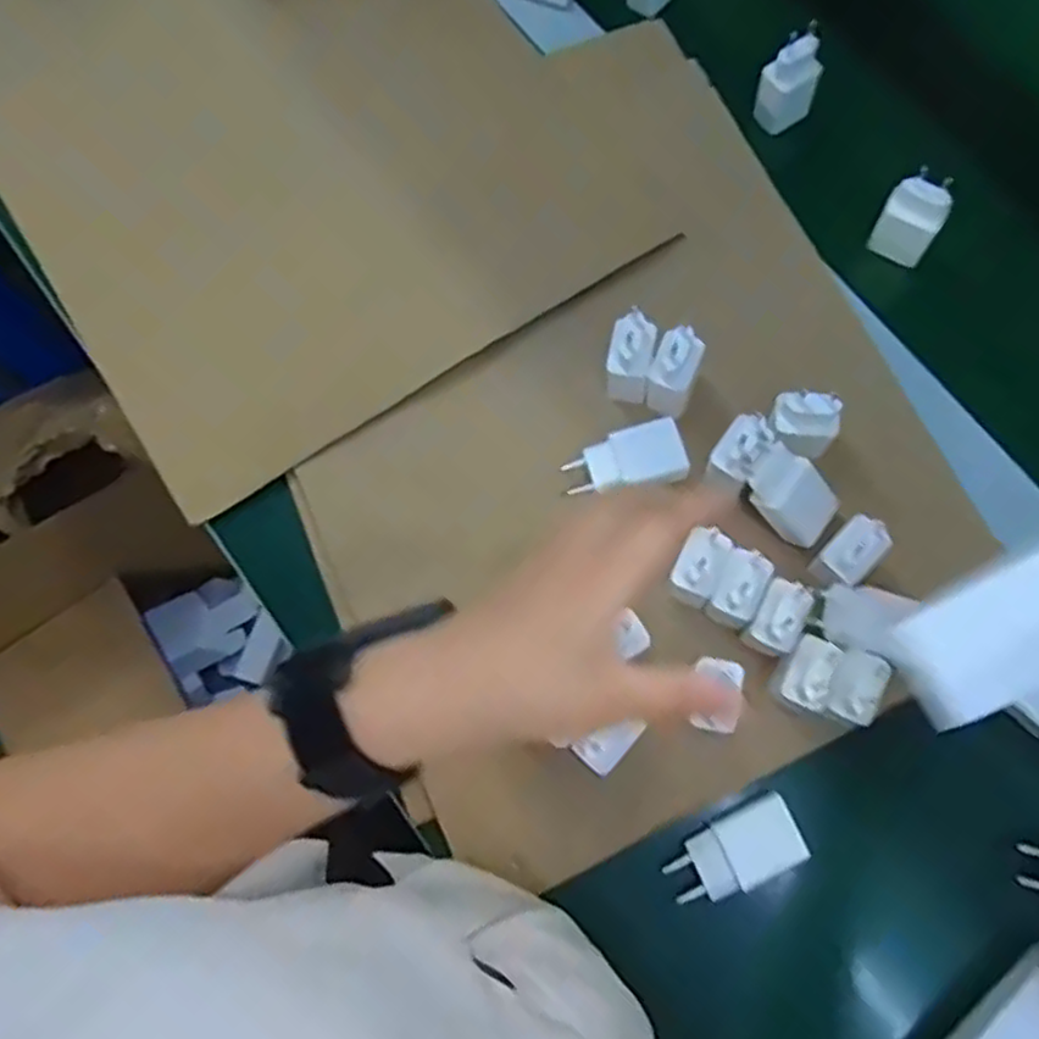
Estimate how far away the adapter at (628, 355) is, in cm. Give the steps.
Opposite edges: (639, 309), (619, 402)
True size ≈ 6.2 cm
Apparent size = √((639 - 619)² + (402 - 309)²) = 95 px
Focal length ≈ 810 px
Depth = focal length × true size / apparent size = 810 × 6.2 / 95 = 52.9 cm
